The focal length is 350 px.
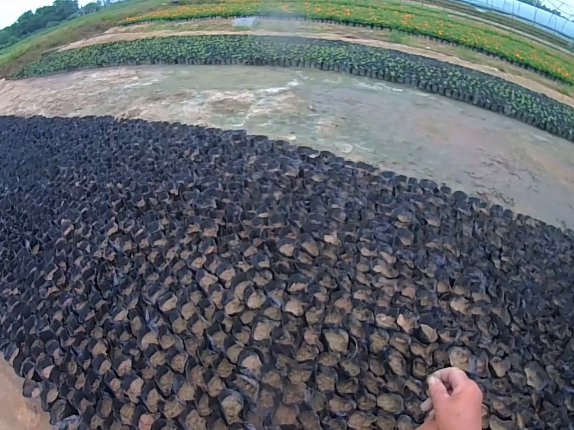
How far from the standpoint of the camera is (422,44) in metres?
5.477

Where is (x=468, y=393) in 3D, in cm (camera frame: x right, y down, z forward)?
(24.4, 22.9, 37.1)

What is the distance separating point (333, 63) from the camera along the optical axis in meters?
3.175

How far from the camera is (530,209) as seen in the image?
1446mm

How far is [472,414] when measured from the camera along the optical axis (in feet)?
1.152

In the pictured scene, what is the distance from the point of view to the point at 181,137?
69.74 inches

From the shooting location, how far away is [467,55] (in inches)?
206.60

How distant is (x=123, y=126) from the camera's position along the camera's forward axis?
78.06 inches

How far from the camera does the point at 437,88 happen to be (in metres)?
2.722

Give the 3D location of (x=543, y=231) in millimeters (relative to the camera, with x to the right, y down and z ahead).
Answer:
(1112, 30, 1211)

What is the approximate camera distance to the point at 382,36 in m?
5.779
